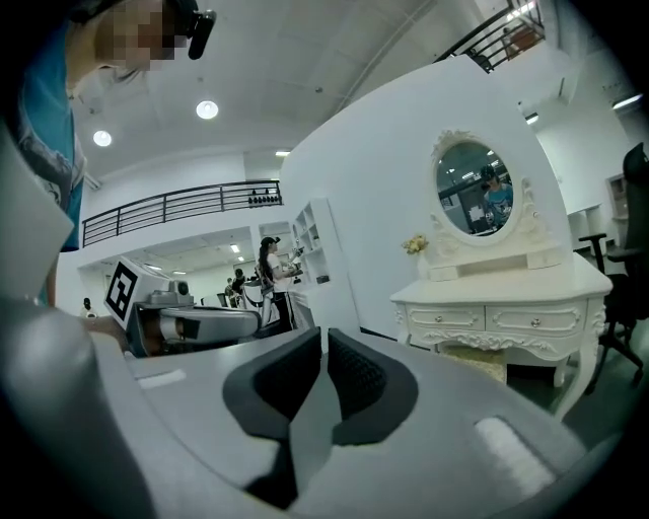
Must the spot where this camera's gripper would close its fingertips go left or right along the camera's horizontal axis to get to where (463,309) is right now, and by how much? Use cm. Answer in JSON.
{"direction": "right", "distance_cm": 57.8}

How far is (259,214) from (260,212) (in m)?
0.060

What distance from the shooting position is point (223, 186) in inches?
127.68

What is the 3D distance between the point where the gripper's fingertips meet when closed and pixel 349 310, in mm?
1917

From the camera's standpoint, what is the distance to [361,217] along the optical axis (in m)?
1.494

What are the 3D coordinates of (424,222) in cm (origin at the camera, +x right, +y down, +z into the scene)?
(68.3, -23.1, 93.5)

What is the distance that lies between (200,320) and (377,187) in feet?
4.643

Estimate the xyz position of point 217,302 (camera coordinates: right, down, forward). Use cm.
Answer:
(-200.9, 87.3, 247.4)

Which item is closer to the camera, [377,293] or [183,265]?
[377,293]

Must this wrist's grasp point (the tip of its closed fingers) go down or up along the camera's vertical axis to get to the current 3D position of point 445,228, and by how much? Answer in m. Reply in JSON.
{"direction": "up", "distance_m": 0.225}

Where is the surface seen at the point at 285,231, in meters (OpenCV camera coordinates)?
(-1.113, -0.692, 4.237)

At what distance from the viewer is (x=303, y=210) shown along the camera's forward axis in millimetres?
2178

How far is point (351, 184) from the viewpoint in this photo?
150.9 cm

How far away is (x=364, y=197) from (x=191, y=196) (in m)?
4.058

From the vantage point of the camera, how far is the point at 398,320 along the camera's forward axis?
2.653ft

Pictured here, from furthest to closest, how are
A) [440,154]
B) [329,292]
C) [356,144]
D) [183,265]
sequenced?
[183,265]
[329,292]
[356,144]
[440,154]

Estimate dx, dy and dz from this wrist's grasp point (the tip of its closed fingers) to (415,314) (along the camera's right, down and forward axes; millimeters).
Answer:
(465, 245, 579)

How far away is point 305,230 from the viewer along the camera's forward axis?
2.241 m

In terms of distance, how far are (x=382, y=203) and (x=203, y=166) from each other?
15.702ft

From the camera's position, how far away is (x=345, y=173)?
1.554 meters

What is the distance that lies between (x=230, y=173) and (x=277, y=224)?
200.4cm

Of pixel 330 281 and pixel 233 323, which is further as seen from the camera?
pixel 330 281

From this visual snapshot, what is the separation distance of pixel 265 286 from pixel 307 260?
31.52 inches

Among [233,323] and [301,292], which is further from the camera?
[301,292]

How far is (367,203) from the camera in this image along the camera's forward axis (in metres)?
1.376

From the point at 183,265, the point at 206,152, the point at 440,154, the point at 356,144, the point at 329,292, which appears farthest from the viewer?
the point at 183,265

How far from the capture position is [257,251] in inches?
135.13
